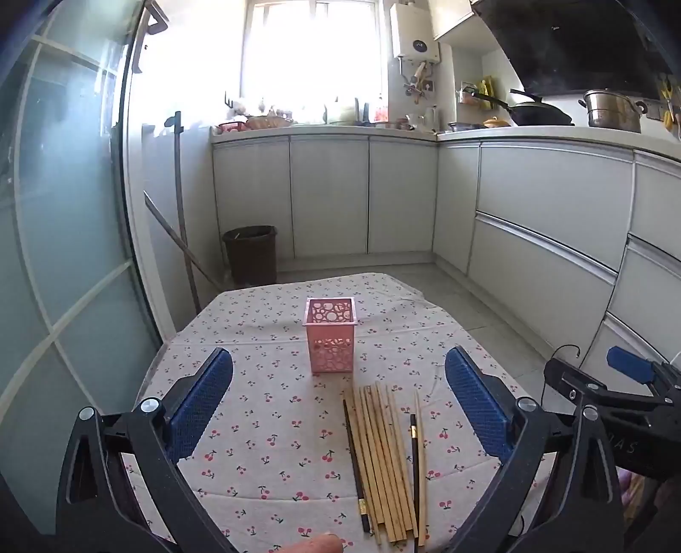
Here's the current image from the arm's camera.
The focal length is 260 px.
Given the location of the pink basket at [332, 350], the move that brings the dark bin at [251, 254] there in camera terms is 37 cm to the right, 21 cm down and 69 cm back.
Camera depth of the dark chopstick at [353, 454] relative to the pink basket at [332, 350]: closer.
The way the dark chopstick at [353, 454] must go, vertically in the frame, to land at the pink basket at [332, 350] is up.
